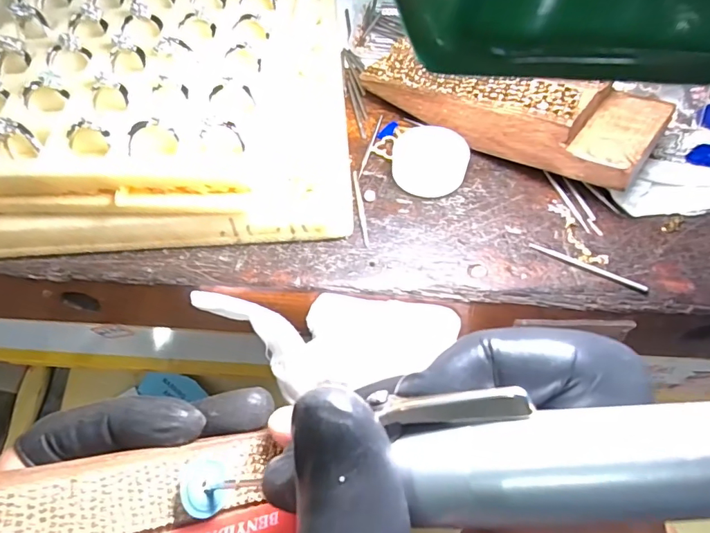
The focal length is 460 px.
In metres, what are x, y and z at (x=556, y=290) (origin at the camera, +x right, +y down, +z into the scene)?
(0.076, 0.009, 0.177)

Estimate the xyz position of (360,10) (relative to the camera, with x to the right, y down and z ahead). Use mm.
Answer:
(3, -156, 282)

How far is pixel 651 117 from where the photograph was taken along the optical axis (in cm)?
18.4

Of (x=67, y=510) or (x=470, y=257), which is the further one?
(x=470, y=257)

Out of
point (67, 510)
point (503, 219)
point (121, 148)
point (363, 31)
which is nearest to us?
point (67, 510)

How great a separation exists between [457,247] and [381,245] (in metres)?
0.031

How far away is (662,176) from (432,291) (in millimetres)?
111

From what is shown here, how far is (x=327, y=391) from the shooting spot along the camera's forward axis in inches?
3.83

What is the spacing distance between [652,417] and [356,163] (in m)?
0.162

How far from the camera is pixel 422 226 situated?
195 mm

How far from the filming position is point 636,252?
0.602 feet

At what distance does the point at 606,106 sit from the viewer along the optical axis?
0.635 feet

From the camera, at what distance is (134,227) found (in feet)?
0.595

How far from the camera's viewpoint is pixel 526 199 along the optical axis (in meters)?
0.201

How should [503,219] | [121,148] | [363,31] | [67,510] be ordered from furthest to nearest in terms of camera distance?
[363,31] → [503,219] → [121,148] → [67,510]

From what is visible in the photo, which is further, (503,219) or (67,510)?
(503,219)

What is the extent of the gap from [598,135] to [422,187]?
2.84 inches

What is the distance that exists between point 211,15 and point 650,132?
0.199 metres

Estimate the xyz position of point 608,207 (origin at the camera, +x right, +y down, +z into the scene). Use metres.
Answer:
(0.107, -0.025, 0.196)

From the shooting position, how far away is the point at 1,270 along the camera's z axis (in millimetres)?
189

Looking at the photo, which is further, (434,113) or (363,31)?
(363,31)

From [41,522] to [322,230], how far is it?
12.7 centimetres

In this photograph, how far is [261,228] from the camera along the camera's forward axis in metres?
0.185
